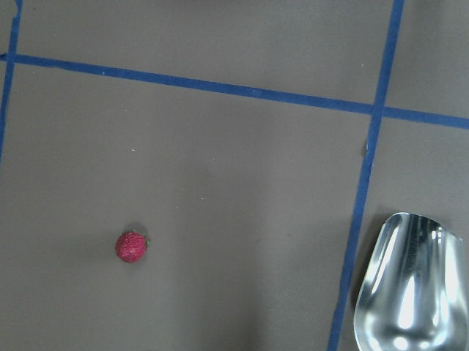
Does a 0.01 m opening suffice to grasp the strawberry at pixel x=130, y=246 across its width? (Y/N) -> N.
the depth at the strawberry at pixel x=130, y=246? Answer in m. Leave out the unit. -> 0.344
Along the viewing direction, how far away is the metal scoop at pixel x=411, y=308? Answer in m. Leave out the unit. -> 0.314
